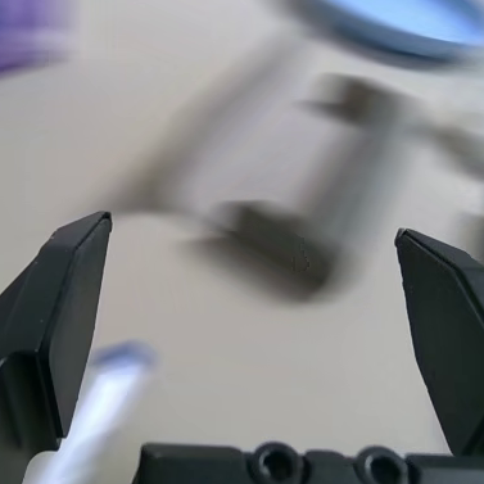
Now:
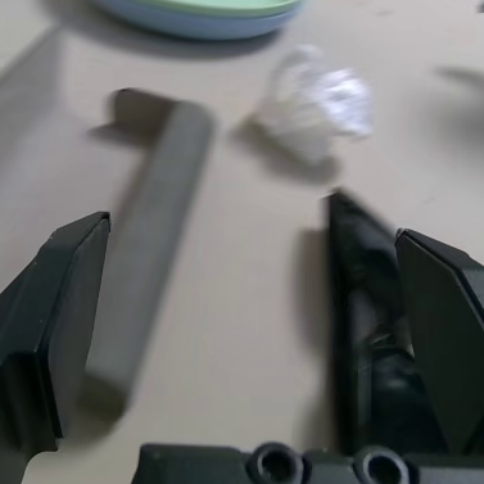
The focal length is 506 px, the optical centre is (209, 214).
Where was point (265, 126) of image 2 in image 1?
[452, 130]
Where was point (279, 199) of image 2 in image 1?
[457, 187]
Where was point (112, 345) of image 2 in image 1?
[332, 236]
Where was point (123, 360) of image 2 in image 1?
[339, 247]
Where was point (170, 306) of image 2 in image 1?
[362, 236]
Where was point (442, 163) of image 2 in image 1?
out of view
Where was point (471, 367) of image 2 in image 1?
on the gripper
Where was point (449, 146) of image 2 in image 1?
out of view
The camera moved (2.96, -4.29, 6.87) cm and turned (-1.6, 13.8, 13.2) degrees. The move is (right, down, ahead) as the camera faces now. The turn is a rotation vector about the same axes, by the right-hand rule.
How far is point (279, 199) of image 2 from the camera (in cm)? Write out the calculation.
In image 1: (457, 187)
Lens distortion: small
Without the rotation = (457, 187) rotated by (1.6, -13.8, -13.2) degrees = (308, 137)
Shift in y = 137 − 199 = -62 px
Pixels from centre = 137 − 214 = -77 px
Depth = (focal length × move down − pixels from centre × move ahead) ÷ shift = (506 × (-4.29) − (-77) × 6.87) ÷ (-62) = (-2170.74 − (-528.99)) ÷ (-62) = -1641.75 ÷ (-62) = 26.5 cm
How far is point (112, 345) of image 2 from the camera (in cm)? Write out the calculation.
In image 1: (332, 236)
Lens distortion: small
Without the rotation = (332, 236) rotated by (1.6, -13.8, -13.2) degrees = (209, 207)
Shift in y = 207 − 345 = -138 px
Pixels from centre = 207 − 214 = -7 px
Depth = (focal length × move down − pixels from centre × move ahead) ÷ shift = (506 × (-4.29) − (-7) × 6.87) ÷ (-138) = (-2170.74 − (-48.09)) ÷ (-138) = -2122.65 ÷ (-138) = 15.4 cm
